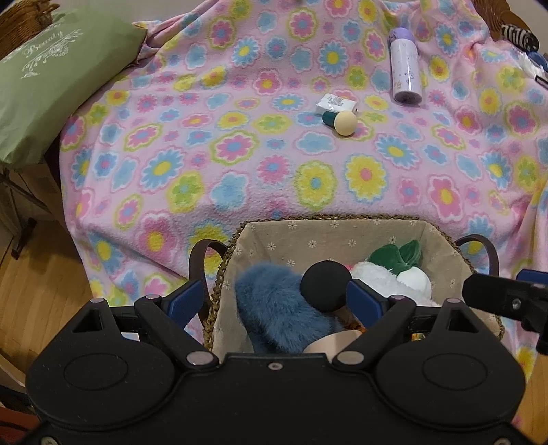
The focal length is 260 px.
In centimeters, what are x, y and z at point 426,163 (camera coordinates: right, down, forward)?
(21.2, -8.5, 31.0)

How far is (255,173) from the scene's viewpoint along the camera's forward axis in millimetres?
300

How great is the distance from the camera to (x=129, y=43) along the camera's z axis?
0.41 metres

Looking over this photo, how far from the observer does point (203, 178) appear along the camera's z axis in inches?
12.02

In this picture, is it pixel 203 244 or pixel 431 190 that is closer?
pixel 203 244

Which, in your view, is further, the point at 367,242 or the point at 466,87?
the point at 466,87

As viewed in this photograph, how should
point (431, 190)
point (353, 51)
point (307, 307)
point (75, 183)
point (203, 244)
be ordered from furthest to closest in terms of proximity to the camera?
point (353, 51), point (75, 183), point (431, 190), point (203, 244), point (307, 307)

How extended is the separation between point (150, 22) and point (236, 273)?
2.201 feet

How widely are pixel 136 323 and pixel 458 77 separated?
62.8 centimetres

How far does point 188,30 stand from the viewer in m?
0.42

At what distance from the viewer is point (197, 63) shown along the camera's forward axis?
474mm

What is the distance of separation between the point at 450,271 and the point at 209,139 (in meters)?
0.36

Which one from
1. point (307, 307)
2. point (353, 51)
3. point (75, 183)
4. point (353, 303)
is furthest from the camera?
point (353, 51)

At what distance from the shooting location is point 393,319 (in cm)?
7.9

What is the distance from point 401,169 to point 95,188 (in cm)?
44.0

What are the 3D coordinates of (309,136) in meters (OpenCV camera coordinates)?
(0.048, -0.128, 0.360)

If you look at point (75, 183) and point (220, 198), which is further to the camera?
point (75, 183)

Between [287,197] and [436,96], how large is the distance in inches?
17.03

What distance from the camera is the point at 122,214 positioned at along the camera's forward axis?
0.949 feet

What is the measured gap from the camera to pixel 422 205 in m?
0.27

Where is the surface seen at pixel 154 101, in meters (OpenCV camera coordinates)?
(-0.244, -0.244, 0.427)

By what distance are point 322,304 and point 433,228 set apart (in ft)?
0.58

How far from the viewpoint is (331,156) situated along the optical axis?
0.31 meters
